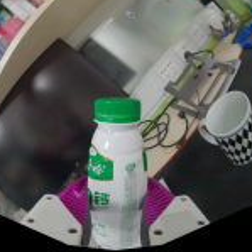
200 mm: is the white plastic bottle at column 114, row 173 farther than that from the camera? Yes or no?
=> No.
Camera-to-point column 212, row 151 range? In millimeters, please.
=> Roughly 265 mm.
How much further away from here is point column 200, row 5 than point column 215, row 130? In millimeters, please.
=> Roughly 272 mm.
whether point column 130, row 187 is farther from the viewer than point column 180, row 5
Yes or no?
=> No.
